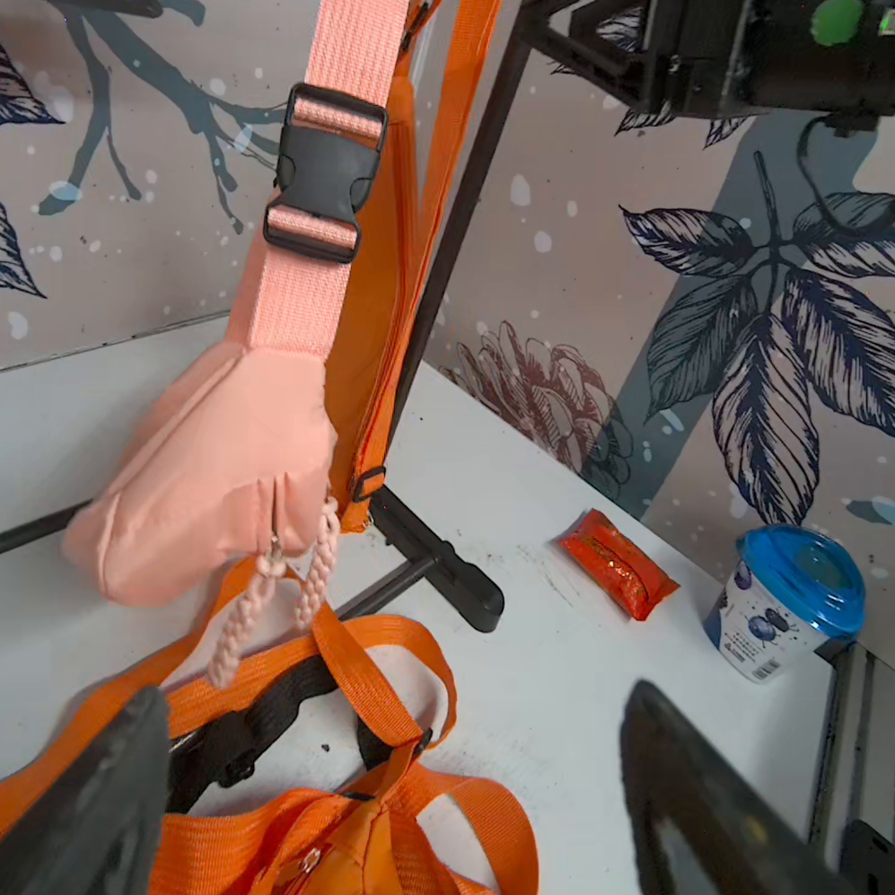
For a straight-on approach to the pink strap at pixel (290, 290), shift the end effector 4.1 cm to the left and 0.1 cm up.
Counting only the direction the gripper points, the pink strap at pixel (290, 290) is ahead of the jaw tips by 17.5 cm.
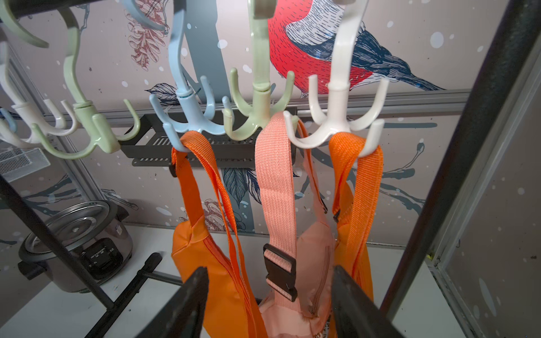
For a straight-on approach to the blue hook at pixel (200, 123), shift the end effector 6.7 cm to the left and 4.1 cm up.
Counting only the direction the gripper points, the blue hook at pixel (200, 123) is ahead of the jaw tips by 11.6 cm.
